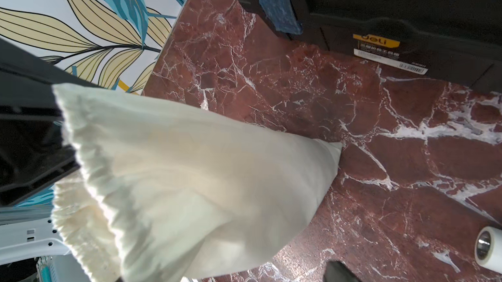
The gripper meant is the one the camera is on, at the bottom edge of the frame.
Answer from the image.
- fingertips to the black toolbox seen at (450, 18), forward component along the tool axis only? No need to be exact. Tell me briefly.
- 0.14 m along the approach axis.
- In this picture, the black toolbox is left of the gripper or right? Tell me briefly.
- right
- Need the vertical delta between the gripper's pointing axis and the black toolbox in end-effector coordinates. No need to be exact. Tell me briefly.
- About 0.10 m up.
